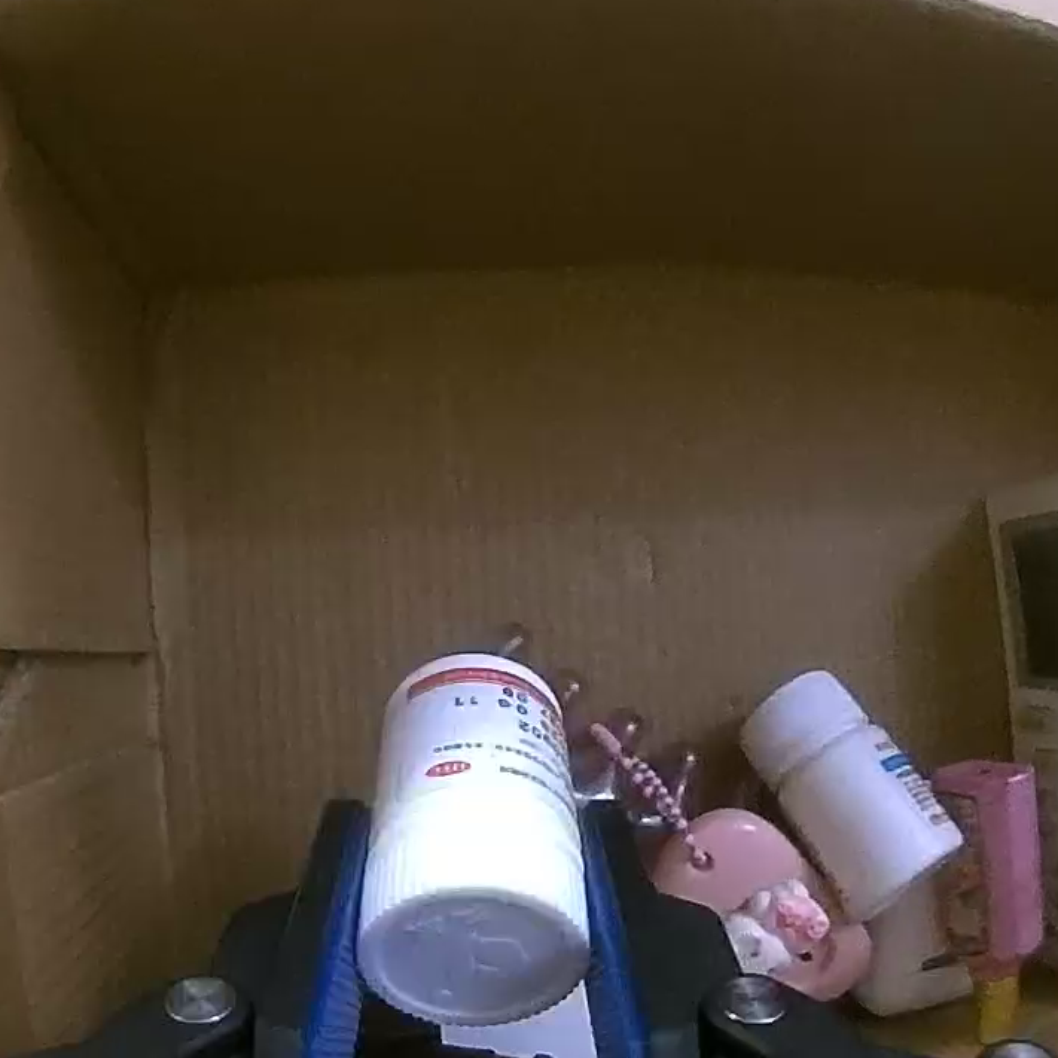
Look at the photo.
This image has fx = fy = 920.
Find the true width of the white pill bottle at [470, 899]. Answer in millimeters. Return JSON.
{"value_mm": 24}
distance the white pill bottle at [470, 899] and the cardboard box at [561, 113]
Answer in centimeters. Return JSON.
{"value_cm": 11.3}
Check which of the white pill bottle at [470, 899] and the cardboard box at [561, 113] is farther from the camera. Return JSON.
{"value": "cardboard box"}
